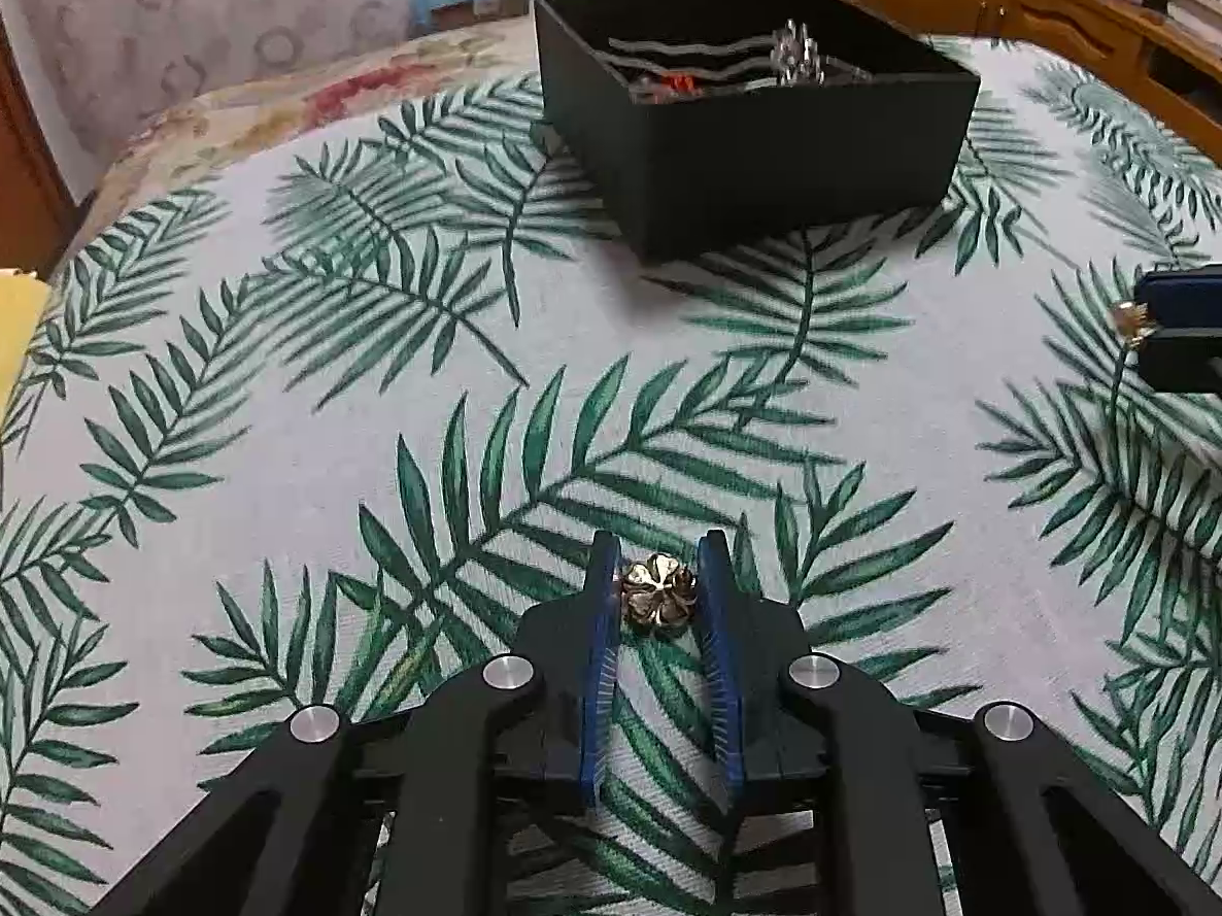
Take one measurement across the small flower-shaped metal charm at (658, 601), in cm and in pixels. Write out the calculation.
True size ~ 1.6 cm
Edges: (658, 553), (658, 629)
Size in the image = 629 - 553 = 76 px
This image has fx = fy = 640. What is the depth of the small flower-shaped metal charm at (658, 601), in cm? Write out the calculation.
Distance = focal length * true size / size in the image = 640 * 1.6 / 76 = 13.5 cm
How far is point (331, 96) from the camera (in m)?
0.966
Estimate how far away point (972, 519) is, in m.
0.139
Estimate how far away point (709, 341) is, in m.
0.175
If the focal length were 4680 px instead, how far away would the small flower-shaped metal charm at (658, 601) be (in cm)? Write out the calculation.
Distance = focal length * true size / size in the image = 4680 * 1.6 / 76 = 98.5 cm
